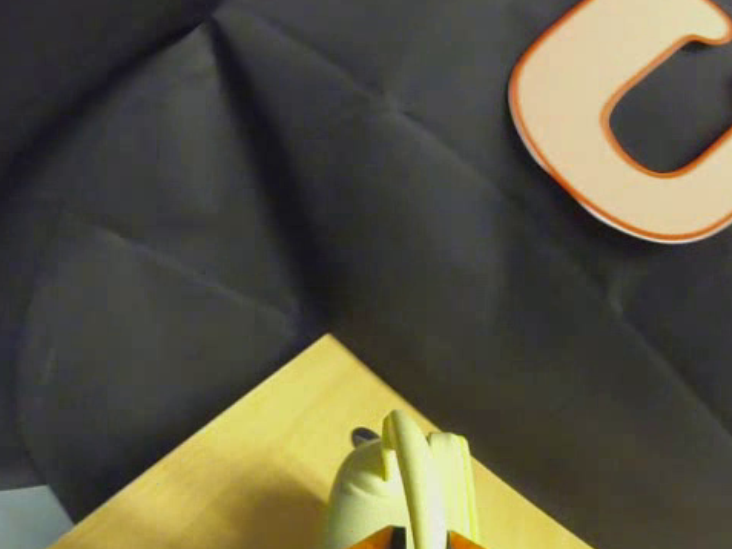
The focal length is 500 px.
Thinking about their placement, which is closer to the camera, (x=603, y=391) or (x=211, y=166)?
(x=603, y=391)

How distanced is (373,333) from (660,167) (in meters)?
0.45

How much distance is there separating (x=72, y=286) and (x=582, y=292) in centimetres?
68.4

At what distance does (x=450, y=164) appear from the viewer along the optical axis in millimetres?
545

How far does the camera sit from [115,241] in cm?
63.0

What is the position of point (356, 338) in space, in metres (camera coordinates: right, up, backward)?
(-0.014, -0.105, -0.711)

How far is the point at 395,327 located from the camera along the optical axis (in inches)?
26.18

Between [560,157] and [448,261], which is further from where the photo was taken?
[448,261]

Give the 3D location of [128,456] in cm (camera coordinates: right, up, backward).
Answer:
(-42.1, -33.6, -72.3)

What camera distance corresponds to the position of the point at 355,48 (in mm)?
537

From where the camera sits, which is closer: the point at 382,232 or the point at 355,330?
the point at 382,232

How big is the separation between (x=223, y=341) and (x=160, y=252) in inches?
7.14

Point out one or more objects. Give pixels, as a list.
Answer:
- suitcase (399, 489)

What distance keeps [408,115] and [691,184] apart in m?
0.33

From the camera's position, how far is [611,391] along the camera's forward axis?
0.55m

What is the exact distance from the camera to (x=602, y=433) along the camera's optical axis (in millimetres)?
570

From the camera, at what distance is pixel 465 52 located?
0.50 metres

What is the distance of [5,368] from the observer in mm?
614
